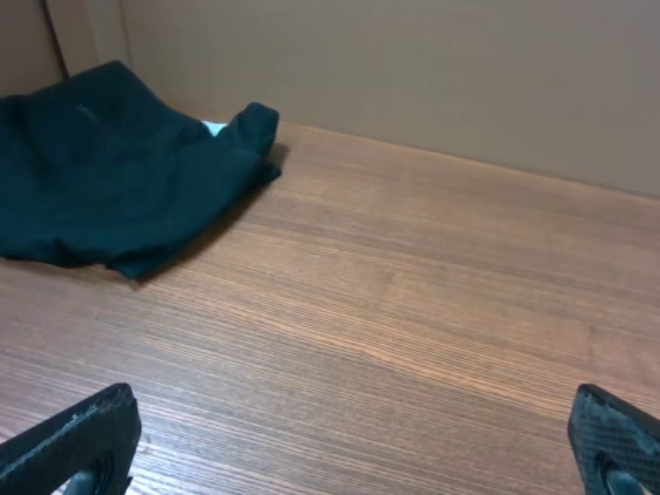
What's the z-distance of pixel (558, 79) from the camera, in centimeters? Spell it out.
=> fifty centimetres
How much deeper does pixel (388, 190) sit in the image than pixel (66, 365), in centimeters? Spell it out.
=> twenty-one centimetres
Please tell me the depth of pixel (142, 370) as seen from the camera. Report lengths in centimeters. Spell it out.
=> twenty-nine centimetres
